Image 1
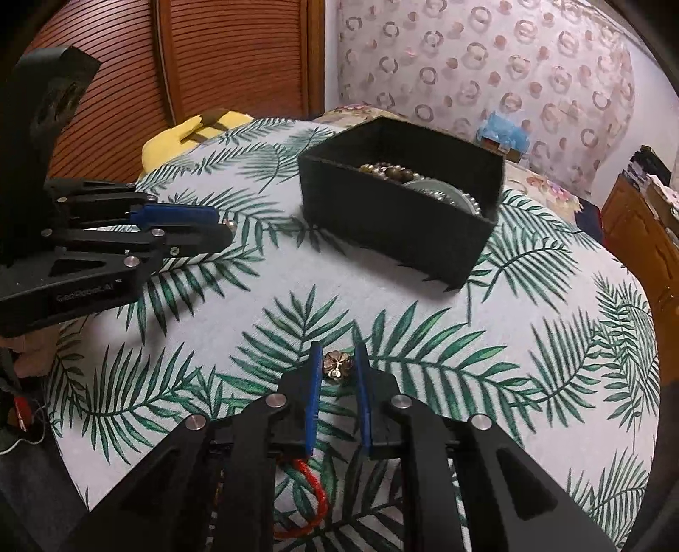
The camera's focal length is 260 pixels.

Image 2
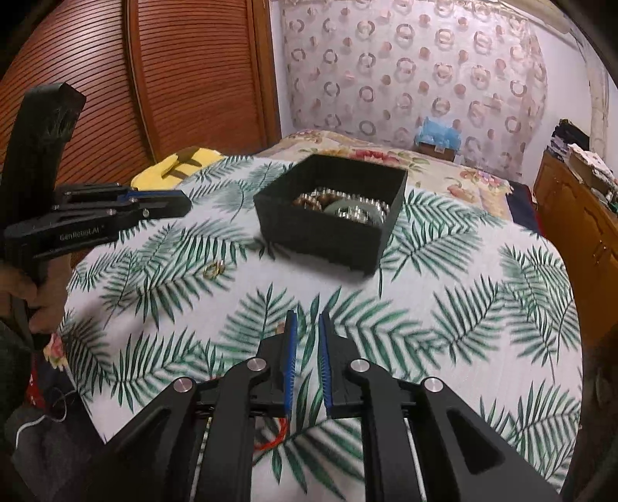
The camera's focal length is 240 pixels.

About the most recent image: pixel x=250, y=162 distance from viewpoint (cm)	43.9
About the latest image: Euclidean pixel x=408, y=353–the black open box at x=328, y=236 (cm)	11.9
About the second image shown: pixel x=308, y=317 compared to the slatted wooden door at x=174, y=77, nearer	pixel x=308, y=317
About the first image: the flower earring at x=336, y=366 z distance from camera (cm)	12.8
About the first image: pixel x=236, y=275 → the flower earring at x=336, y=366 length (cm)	9.1
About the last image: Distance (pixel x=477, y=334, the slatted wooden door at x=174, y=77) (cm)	116.6
